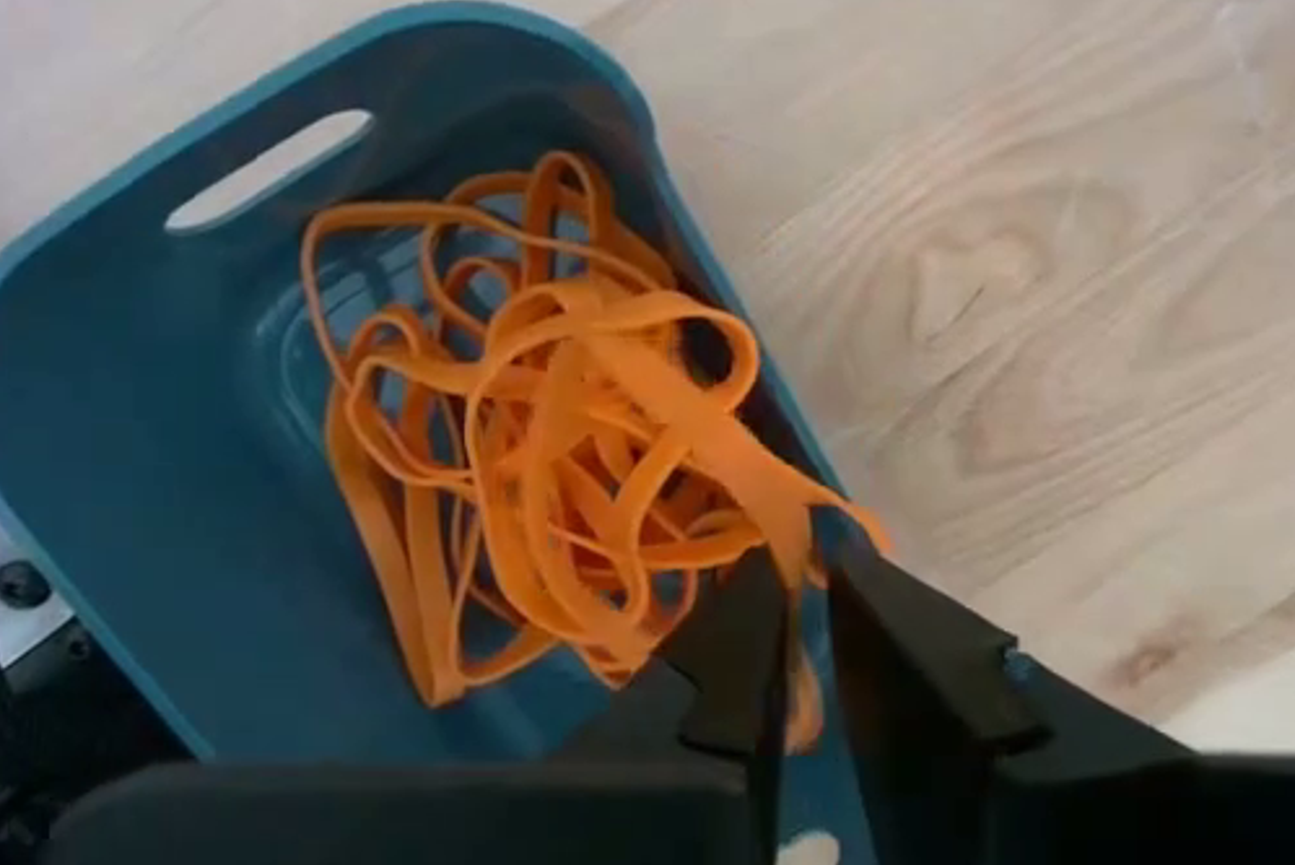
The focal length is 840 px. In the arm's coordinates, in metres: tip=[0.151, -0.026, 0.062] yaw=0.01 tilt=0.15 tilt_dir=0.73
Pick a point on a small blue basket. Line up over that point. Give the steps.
Small blue basket: pixel (138, 372)
Spot straight below the gripper: (731, 447)
Gap right in the picture: about -0.100 m
Gap up in the picture: about 0.023 m
Picture right, in the arm's axes = (cos(yaw), sin(yaw)) = (cos(0.01), sin(0.01)) = (1.000, 0.010)
Picture up, in the arm's axes = (-sin(yaw), cos(yaw)) = (-0.010, 1.000)
Move = gap right * picture right + gap up * picture up = -0.100 * (1.000, 0.010) + 0.023 * (-0.010, 1.000) = (-0.100, 0.022) m
New position = tip + move = (0.151, -0.026) + (-0.100, 0.022) = (0.051, -0.004) m
Distance to move = sqrt((-0.100)^2 + 0.022^2) = 0.102 m
Lined up already (within 0.02 m)? 0.102 >= 0.02, so no
